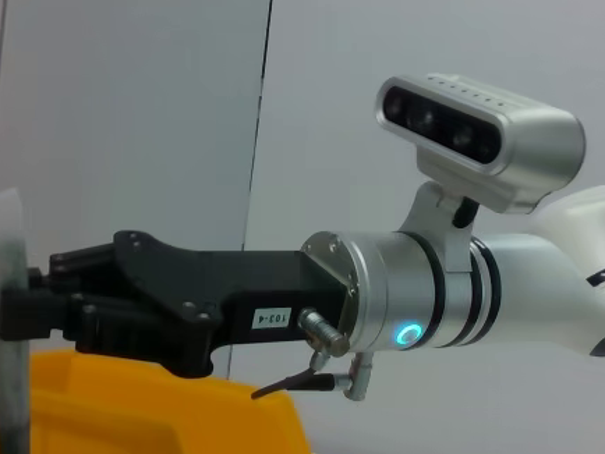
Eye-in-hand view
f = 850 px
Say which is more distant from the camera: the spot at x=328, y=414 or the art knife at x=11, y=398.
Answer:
spot at x=328, y=414
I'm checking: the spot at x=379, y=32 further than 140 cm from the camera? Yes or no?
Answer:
No.
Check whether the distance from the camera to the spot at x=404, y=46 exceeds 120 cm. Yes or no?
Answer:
No.
